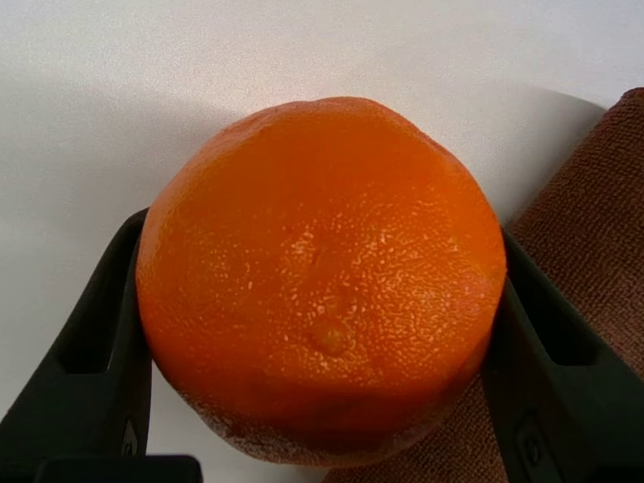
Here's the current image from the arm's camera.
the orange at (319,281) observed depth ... 74 millimetres.
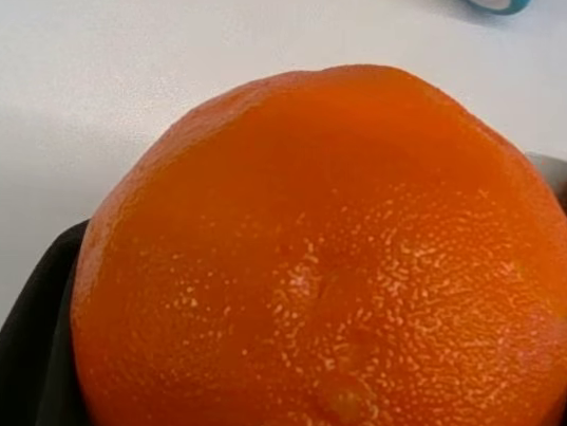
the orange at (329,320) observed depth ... 73 millimetres.
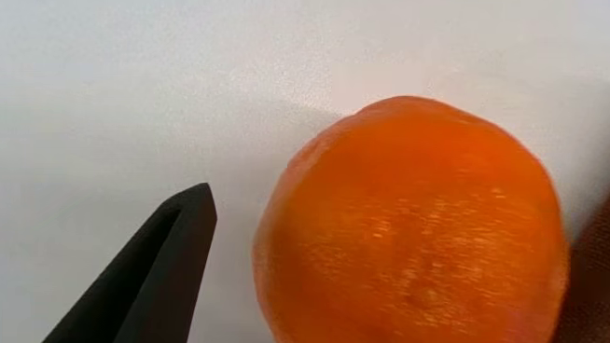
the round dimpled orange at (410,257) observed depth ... 110 millimetres.
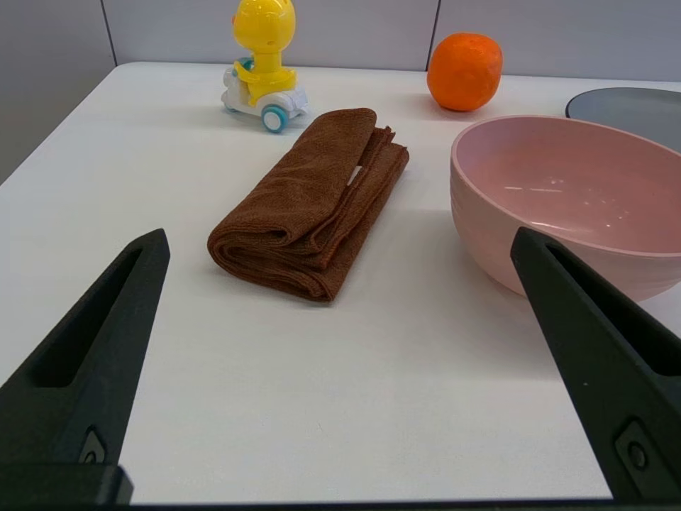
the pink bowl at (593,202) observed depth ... 324 millimetres.
